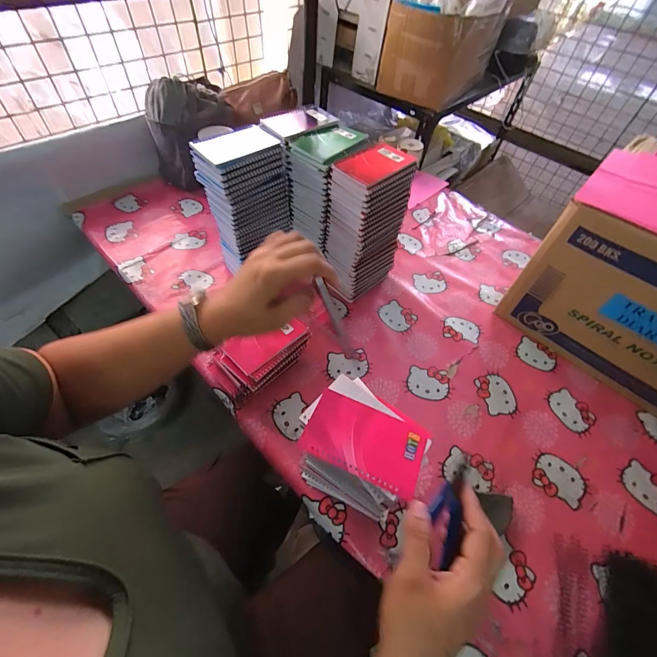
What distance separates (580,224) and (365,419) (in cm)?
47.6

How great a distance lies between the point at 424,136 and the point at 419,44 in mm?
234

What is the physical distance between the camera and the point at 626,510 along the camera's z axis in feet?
1.714

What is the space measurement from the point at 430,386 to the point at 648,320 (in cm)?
36.1

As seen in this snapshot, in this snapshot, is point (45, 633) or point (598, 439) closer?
point (45, 633)

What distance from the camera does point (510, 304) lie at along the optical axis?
710mm

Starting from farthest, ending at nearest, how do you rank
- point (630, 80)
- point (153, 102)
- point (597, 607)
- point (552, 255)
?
point (630, 80) > point (153, 102) > point (552, 255) > point (597, 607)

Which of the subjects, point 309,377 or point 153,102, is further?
point 153,102

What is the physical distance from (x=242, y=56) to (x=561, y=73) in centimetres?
128.1

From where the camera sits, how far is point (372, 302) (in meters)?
0.753

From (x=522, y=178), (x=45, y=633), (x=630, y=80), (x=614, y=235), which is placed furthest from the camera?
(x=522, y=178)

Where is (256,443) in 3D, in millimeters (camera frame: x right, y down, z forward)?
(-121, 195, 563)

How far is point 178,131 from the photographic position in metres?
0.802

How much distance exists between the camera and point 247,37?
0.989 meters

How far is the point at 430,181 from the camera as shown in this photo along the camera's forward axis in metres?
1.075

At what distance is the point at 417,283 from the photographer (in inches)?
31.44

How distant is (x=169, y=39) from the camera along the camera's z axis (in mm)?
853

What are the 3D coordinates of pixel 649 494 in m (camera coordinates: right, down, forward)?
(0.521, 0.269, 0.539)

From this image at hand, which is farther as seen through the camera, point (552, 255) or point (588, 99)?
point (588, 99)

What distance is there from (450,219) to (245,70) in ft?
2.619

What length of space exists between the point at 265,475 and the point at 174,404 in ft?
2.516

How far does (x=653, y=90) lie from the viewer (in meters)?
1.213

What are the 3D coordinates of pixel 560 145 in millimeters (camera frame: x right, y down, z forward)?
(1040, -823, 1493)
